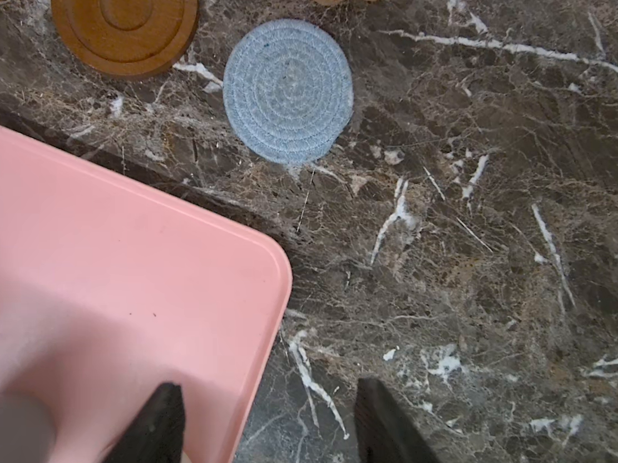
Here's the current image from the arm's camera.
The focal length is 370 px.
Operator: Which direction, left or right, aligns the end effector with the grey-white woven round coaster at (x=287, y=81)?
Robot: That's right.
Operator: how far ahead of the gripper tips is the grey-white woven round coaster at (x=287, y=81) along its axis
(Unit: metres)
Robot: 0.238 metres or so.
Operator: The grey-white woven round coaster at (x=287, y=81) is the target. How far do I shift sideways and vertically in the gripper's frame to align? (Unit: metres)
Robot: The gripper should go 0.017 metres right and 0.026 metres up.
